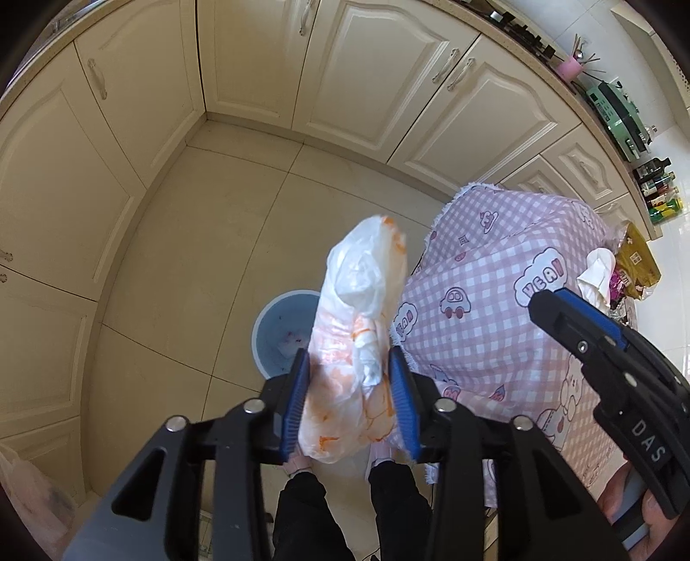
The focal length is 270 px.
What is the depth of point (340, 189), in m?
0.988
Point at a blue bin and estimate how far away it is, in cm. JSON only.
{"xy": [283, 324], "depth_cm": 79.3}
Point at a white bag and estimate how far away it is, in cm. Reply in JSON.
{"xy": [348, 406], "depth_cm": 11.0}
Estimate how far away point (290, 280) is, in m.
0.868
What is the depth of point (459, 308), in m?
0.364
